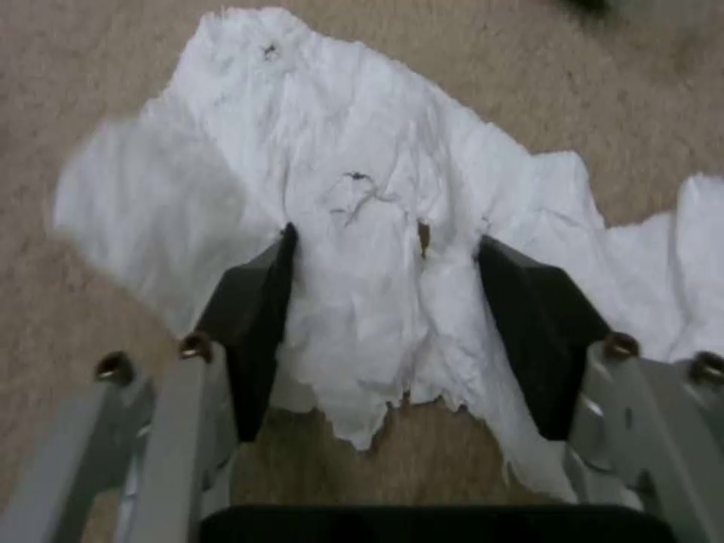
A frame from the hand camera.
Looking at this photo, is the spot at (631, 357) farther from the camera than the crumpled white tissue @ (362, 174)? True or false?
False

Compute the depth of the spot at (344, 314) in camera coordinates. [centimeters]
Around 12.6 centimetres

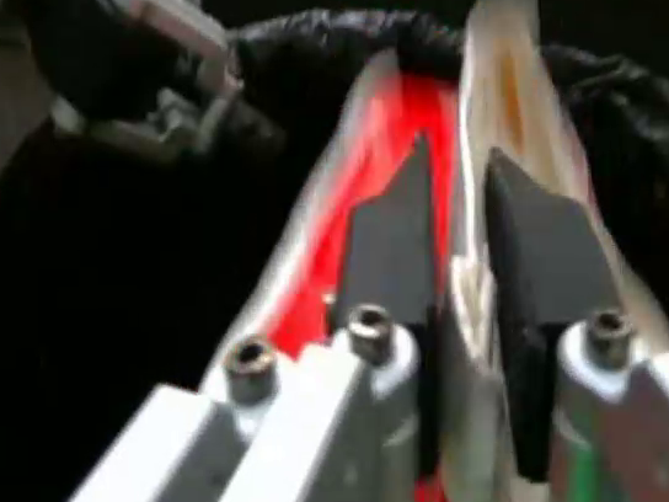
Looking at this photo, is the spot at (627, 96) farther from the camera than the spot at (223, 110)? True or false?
False

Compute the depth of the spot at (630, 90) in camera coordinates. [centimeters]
Around 17.8 centimetres

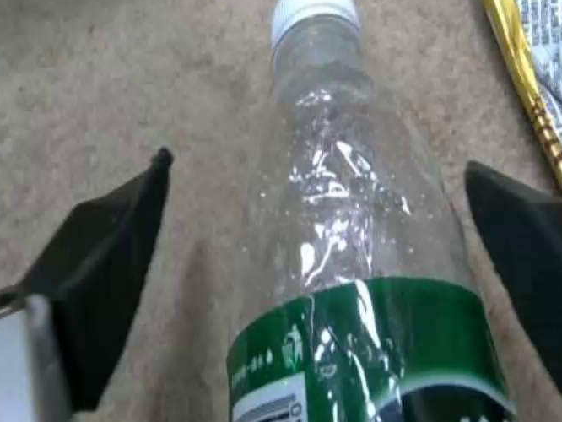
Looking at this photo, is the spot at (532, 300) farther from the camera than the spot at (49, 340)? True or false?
True

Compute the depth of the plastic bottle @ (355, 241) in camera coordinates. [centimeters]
Around 9.3 centimetres

